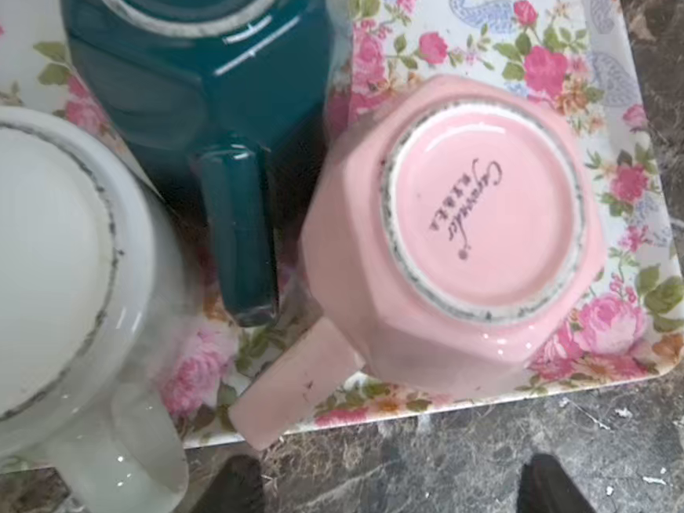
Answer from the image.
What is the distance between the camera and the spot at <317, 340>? About 0.137 m from the camera.
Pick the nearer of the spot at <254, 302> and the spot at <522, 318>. The spot at <522, 318> is nearer.
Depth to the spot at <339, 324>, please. About 0.129 m.
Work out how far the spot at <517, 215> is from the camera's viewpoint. The spot at <517, 215> sits about 0.115 m away.
